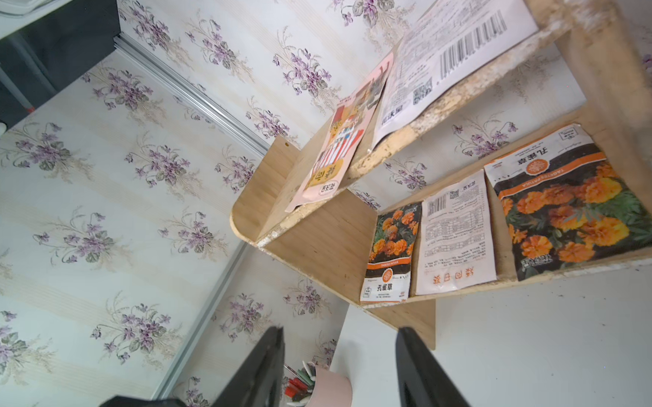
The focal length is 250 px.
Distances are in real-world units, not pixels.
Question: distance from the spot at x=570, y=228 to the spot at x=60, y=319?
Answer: Just about 875mm.

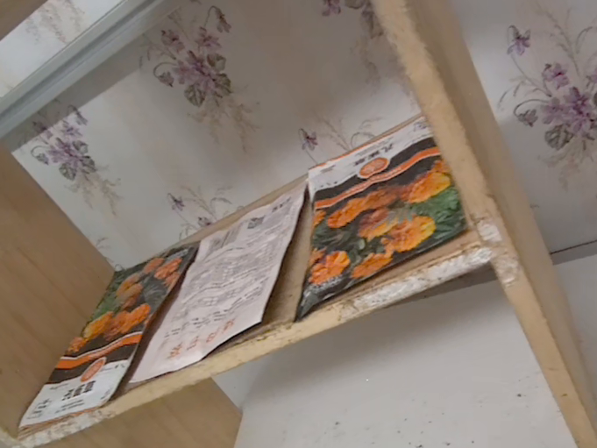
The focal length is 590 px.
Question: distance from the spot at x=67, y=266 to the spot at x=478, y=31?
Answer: Just about 420mm.

